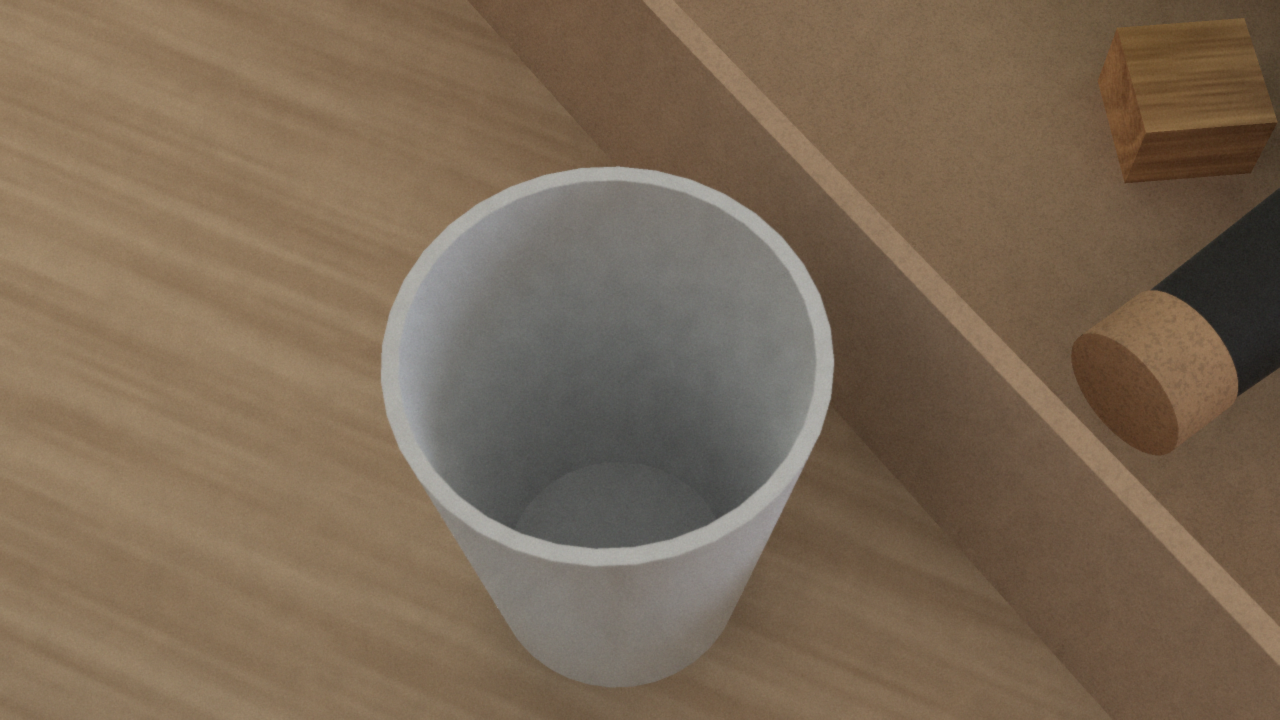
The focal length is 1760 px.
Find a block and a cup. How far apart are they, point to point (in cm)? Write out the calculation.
Block: pixel (1186, 100), depth ≈ 42.0 cm
Cup: pixel (609, 408), depth ≈ 38.1 cm
Difference across the image ≈ 15.5 cm
Depth difference = 42.0 − 38.1 = 3.9 cm
Distance = √(difference across the image² + depth difference²) = √(15.5² + 3.9²) = 16.0 cm
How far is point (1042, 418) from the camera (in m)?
0.324
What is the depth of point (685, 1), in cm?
46.3
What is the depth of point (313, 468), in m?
0.403
